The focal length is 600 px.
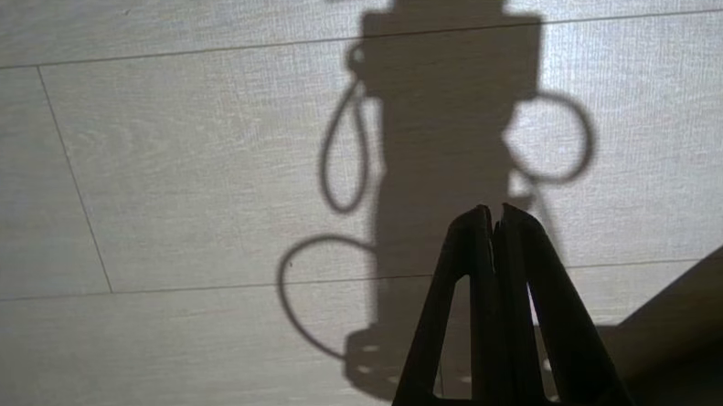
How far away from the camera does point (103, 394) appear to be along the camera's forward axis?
60.3 centimetres

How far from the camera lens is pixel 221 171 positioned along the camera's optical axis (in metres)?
0.501

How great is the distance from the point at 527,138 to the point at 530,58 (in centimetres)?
5.9

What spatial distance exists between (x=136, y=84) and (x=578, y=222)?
1.183 ft

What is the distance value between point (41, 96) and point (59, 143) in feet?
0.123

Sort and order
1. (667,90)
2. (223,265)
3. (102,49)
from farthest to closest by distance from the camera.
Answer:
(223,265)
(102,49)
(667,90)

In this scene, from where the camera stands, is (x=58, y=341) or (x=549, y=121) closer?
(x=549, y=121)

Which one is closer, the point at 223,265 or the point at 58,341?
the point at 223,265

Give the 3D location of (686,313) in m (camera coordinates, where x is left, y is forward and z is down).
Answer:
(-0.281, 0.479, 0.095)

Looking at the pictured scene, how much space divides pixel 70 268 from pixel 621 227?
47.4 centimetres

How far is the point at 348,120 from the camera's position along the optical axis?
1.544 feet

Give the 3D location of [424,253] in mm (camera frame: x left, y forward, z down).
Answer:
(-53, 498, 42)

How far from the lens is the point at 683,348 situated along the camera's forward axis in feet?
1.597

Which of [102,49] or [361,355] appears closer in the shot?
[102,49]

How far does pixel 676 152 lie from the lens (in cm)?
43.9

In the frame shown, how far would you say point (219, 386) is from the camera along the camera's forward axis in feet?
1.894

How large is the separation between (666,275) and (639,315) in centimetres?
4.2

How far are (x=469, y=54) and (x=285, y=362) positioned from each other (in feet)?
1.044

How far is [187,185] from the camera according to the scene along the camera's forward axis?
51.0cm

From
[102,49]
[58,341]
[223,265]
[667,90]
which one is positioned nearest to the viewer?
[667,90]

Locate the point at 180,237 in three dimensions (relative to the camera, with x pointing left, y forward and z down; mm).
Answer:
(150, 527, 30)

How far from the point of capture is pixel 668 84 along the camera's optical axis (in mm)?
424

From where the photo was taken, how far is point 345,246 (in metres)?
0.507
